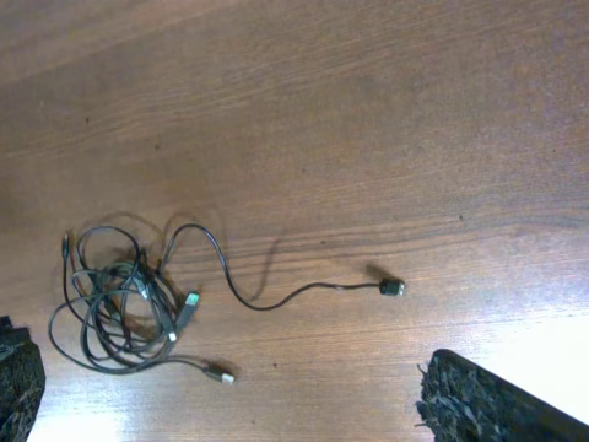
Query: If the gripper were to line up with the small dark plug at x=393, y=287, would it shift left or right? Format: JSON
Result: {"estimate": "right"}
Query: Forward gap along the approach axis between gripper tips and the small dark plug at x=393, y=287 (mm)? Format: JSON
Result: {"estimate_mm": 238}
